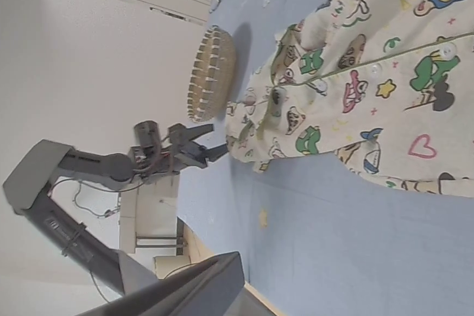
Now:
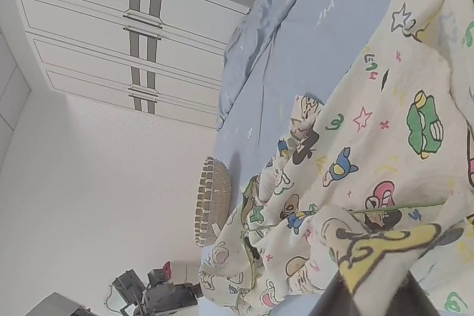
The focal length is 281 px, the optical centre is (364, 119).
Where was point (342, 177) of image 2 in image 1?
[445, 5]
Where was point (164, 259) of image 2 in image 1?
hidden
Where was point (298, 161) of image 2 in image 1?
out of view
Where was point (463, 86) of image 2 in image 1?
out of view
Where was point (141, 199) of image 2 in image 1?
[114, 91]
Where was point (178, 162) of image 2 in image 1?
[156, 52]
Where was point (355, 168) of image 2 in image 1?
out of view
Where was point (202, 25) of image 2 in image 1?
out of view
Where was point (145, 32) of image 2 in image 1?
out of view
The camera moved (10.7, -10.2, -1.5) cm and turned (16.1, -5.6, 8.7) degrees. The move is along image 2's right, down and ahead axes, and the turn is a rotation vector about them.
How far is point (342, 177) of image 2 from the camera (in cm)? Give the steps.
Match in image 1: (445, 5)
Lens distortion: too large to triangulate
Depth by eye ≈ 26.8 cm
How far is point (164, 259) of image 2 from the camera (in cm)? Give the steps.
Match in image 1: hidden, so can't triangulate
Depth by eye ≈ 258.0 cm
